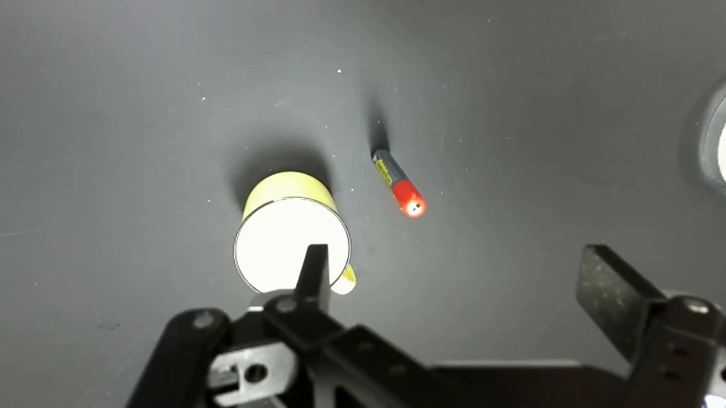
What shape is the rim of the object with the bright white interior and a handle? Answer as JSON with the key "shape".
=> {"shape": "round"}
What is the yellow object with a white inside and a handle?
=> a mug
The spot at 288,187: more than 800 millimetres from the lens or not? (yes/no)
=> no
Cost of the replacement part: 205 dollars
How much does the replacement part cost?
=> 205 dollars
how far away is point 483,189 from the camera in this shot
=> 487 millimetres
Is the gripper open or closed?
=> The gripper is open.
